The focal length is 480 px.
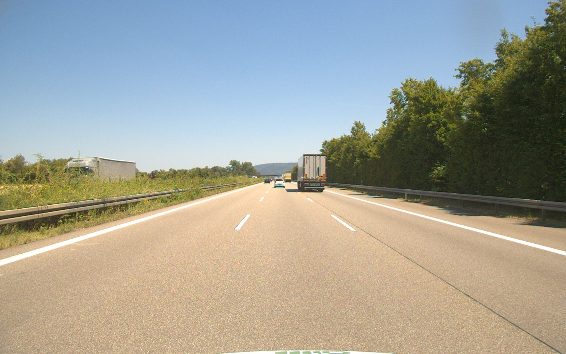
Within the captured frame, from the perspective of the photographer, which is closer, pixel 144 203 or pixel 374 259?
pixel 374 259

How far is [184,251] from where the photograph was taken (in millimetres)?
9870

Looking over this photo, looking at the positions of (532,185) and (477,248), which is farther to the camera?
(532,185)

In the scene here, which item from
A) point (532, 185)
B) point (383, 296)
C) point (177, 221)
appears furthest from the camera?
point (532, 185)

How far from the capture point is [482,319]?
5.24 metres

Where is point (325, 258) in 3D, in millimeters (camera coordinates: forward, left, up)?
(9109, -719, -1538)

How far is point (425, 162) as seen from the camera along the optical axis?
1574 inches

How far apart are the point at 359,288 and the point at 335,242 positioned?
488 cm

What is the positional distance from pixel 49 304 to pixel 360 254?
5.84 m

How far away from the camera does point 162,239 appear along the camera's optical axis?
11.8 m

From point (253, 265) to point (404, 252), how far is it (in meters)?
3.44

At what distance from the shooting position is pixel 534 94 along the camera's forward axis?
74.6ft

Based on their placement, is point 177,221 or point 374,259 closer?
point 374,259

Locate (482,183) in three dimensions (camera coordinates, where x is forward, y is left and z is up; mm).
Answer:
(29385, -12021, -570)

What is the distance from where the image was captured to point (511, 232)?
13.9 meters

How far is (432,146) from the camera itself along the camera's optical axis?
38079 mm

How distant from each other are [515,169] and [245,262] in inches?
836

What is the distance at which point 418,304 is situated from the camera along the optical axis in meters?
5.83

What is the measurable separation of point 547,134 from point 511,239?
40.2 feet

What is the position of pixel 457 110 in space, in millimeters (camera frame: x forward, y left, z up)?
(34939, -12478, 4465)

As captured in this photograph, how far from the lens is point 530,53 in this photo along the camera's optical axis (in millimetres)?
21008

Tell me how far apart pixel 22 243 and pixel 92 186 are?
613 cm

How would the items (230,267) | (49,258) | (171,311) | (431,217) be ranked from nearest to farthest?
(171,311) → (230,267) → (49,258) → (431,217)
